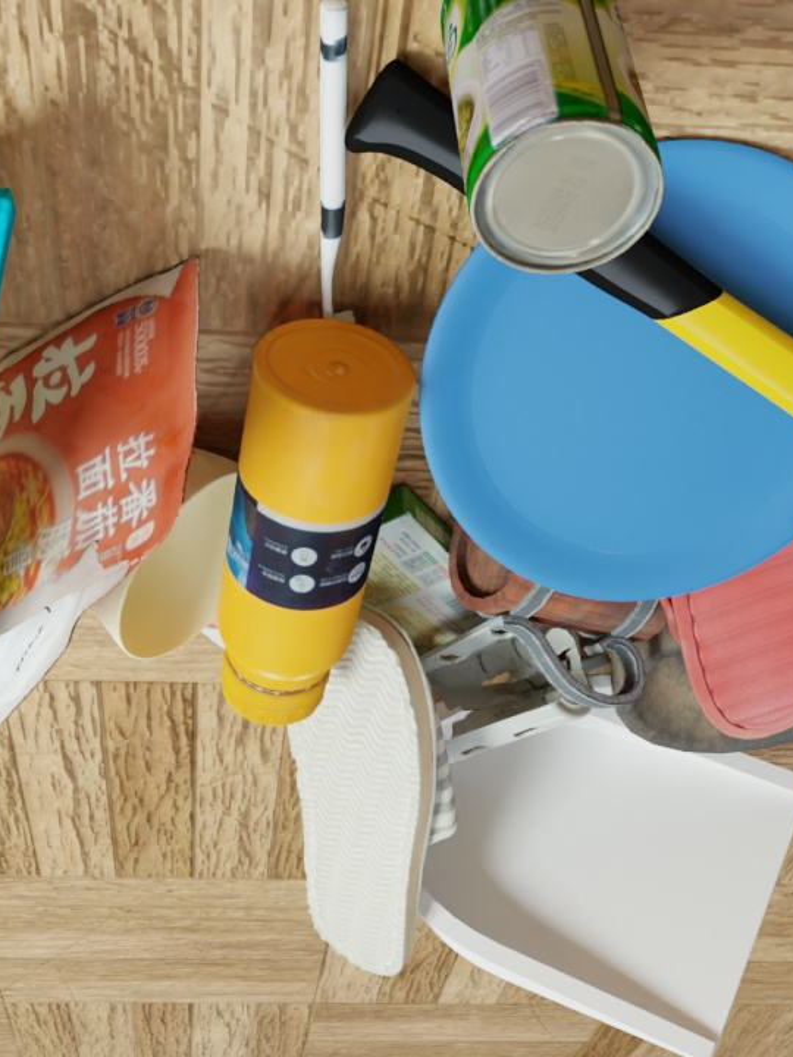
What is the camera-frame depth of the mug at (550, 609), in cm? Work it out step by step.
Edge pixels: (449, 551), (663, 629)
Physical span parallel to the image plane: about 12.8 cm
Span in pixels = sqrt((663 - 449)^2 + (629 - 551)^2) = 228 px
Focal length: about 1350 px
Distance = focal length * physical span / span in pixels = 1350 * 12.8 / 228 = 75.8 cm
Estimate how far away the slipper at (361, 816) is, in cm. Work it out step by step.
Edge pixels: (364, 611), (364, 971)
Physical span parallel to the image plane: about 22.5 cm
Span in pixels = 971 - 611 = 360 px
Distance = focal length * physical span / span in pixels = 1350 * 22.5 / 360 = 84.4 cm
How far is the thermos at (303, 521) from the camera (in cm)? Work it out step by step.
Edge pixels: (341, 321), (280, 727)
Physical span parallel to the image plane: about 21.2 cm
Span in pixels = sqrt((341 - 280)^2 + (727 - 321)^2) = 411 px
Distance = focal length * physical span / span in pixels = 1350 * 21.2 / 411 = 69.6 cm
